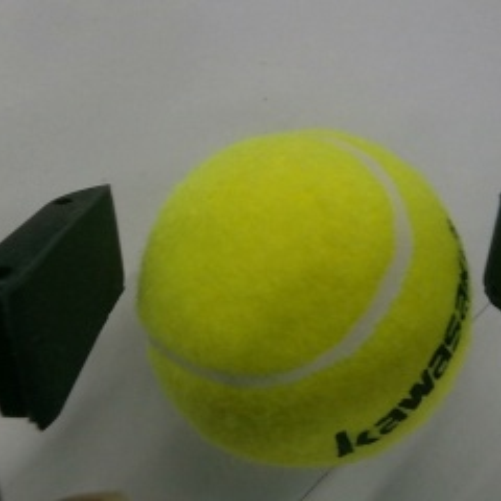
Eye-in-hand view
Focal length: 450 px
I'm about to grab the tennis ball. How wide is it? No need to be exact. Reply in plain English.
The tennis ball measures 5 cm across.
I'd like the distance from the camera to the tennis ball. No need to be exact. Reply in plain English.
From the viewpoint of this photo, the tennis ball is 6 cm away.
